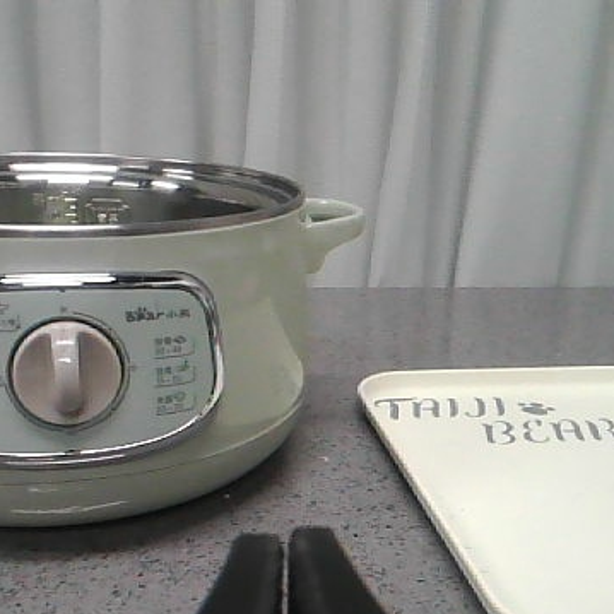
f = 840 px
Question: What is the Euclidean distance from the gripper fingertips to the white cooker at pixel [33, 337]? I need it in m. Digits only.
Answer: 0.208

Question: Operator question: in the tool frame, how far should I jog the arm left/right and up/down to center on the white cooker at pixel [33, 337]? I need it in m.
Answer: left 0.085; down 0.027

